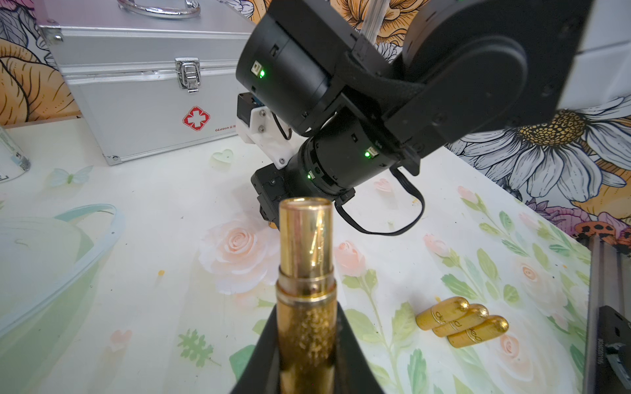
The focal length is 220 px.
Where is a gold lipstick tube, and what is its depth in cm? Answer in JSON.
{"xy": [303, 290], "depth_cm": 6.3}
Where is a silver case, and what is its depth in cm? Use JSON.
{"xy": [117, 50], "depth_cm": 24.6}
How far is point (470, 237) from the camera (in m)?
0.40
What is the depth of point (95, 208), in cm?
27.6
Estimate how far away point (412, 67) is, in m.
0.11
